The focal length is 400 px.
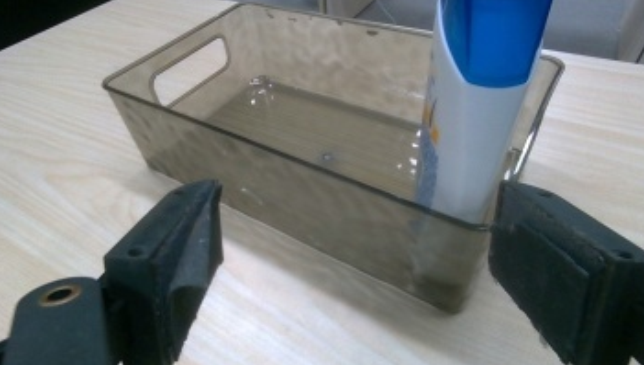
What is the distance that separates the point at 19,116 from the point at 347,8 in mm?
1606

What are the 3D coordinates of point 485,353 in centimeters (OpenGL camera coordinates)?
(8.2, -8.6, -20.1)

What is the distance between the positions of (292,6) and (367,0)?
16.85 inches

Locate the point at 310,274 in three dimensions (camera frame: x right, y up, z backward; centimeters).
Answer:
(-0.7, -5.5, -24.0)

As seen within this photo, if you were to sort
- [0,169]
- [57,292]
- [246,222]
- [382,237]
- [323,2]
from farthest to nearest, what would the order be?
[323,2] → [0,169] → [246,222] → [382,237] → [57,292]

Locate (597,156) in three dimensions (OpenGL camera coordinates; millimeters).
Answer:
(201, 19, -291)

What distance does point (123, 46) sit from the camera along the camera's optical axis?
18.94 inches

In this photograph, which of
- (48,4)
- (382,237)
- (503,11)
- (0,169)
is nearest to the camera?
(503,11)

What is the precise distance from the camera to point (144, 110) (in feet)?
0.829

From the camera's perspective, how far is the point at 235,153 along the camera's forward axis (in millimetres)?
223

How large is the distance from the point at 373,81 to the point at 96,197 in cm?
23.8

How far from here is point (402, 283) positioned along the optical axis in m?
0.219

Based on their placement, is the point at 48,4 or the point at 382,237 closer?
the point at 382,237

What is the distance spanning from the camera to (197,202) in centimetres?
8.6

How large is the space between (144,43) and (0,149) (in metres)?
0.206

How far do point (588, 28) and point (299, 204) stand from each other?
1988 mm

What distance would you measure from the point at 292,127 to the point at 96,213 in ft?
0.538

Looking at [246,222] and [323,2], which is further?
[323,2]

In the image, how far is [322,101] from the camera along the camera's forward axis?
0.362 m

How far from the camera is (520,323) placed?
210 mm

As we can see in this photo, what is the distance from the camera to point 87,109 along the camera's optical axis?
1.279 ft

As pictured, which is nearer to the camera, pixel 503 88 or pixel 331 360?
pixel 503 88

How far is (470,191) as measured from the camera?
0.154m
